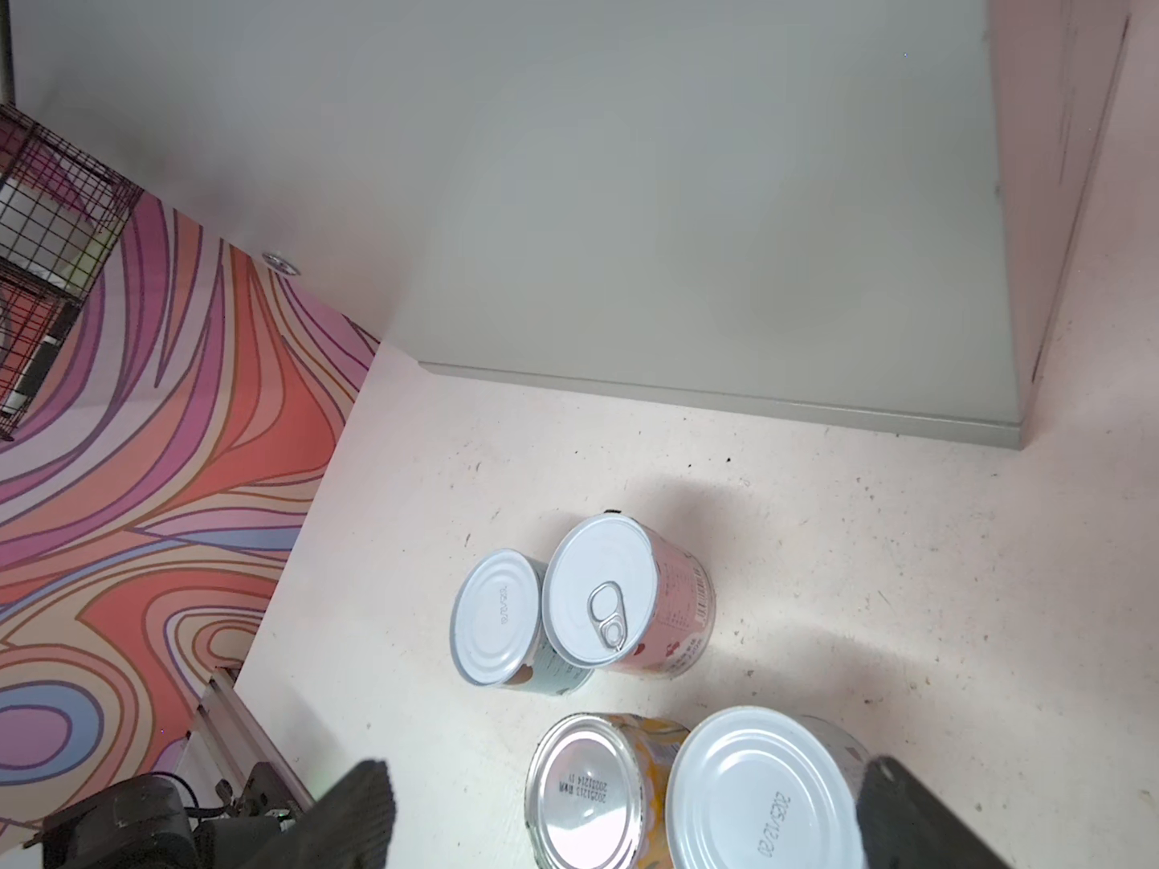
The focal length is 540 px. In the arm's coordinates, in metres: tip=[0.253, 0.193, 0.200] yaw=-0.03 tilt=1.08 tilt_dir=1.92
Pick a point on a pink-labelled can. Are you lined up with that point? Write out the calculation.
Pink-labelled can: at (626, 590)
Where the gripper would land if lowered vertically: (831, 787)
Error right in the picture ≈ -0.086 m
Error up in the picture ≈ 0.082 m
Picture right, in the arm's axes = (cos(yaw), sin(yaw)) = (cos(-0.03), sin(-0.03)) = (1.000, -0.030)
Picture up, in the arm's axes = (-sin(yaw), cos(yaw)) = (0.030, 1.000)
Move = error right · picture right + error up · picture up = -0.086 · (1.000, -0.030) + 0.082 · (0.030, 1.000) = (-0.084, 0.085) m
New position = tip + move = (0.253, 0.193) + (-0.084, 0.085) = (0.169, 0.278) m
Length of the move = √((-0.084)² + 0.085²) = 0.120 m
Lined up (within 0.02 m)? 0.120 ≥ 0.02, so no
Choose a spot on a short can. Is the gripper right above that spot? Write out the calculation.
Short can: at (599, 771)
Where the gripper would land if lowered vertically: (831, 787)
Error right in the picture ≈ -0.092 m
Error up in the picture ≈ 0.007 m
Picture right, in the arm's axes = (cos(yaw), sin(yaw)) = (cos(-0.03), sin(-0.03)) = (1.000, -0.030)
Picture up, in the arm's axes = (-sin(yaw), cos(yaw)) = (0.030, 1.000)
Move = error right · picture right + error up · picture up = -0.092 · (1.000, -0.030) + 0.007 · (0.030, 1.000) = (-0.092, 0.010) m
New position = tip + move = (0.253, 0.193) + (-0.092, 0.010) = (0.161, 0.203) m
Length of the move = √((-0.092)² + 0.010²) = 0.093 m
Lined up (within 0.02 m)? 0.093 ≥ 0.02, so no
